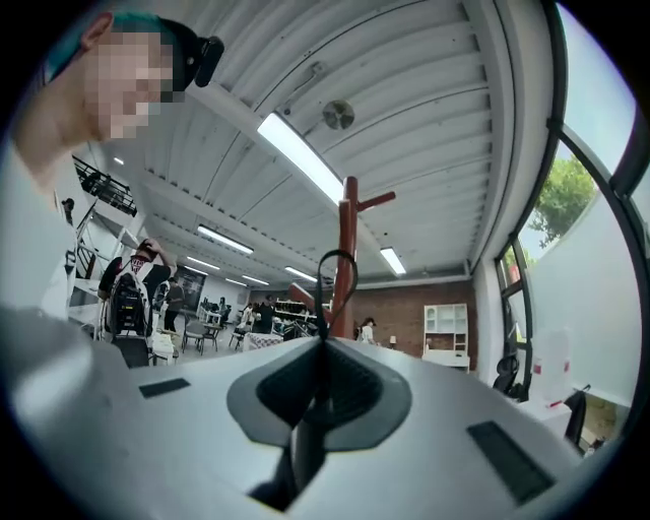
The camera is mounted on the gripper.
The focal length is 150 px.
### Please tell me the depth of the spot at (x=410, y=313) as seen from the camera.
3836 millimetres

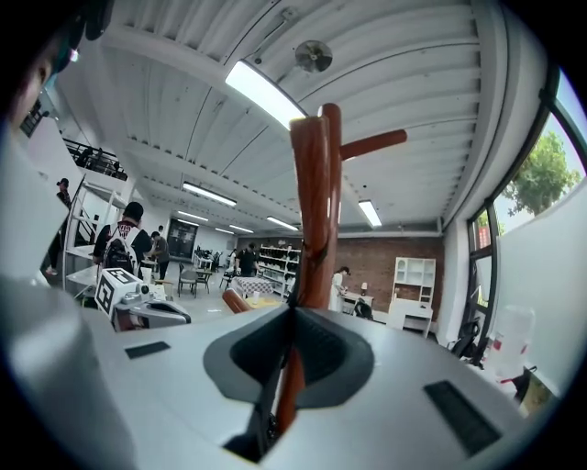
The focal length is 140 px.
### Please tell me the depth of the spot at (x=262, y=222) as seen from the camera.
5511 millimetres

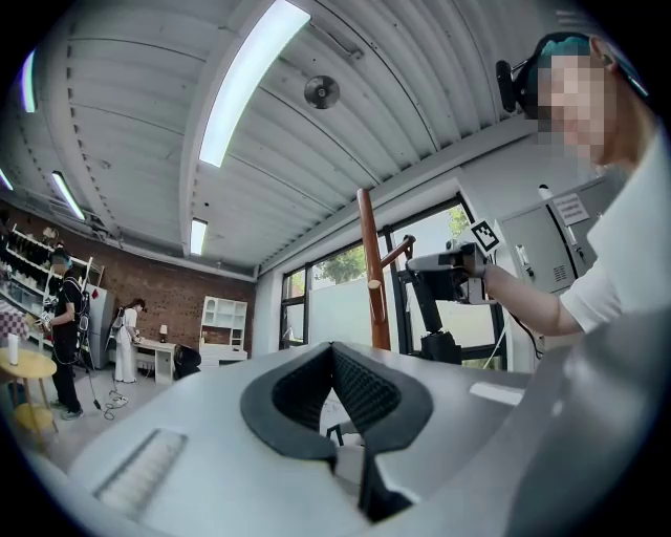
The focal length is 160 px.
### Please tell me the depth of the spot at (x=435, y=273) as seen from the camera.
271 millimetres

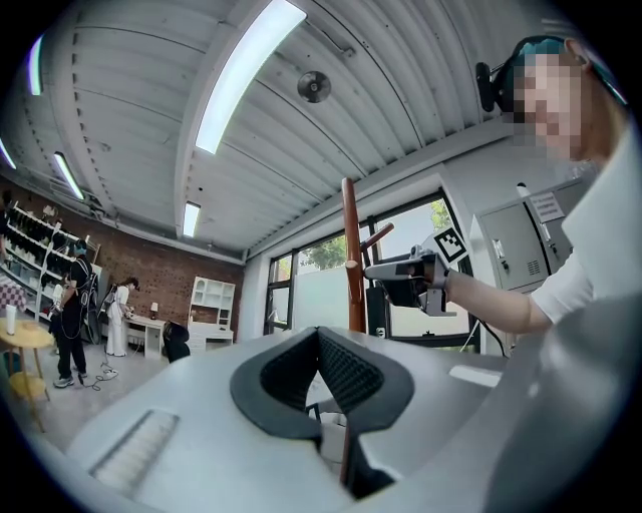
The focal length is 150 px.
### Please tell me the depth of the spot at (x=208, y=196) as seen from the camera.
2037 millimetres

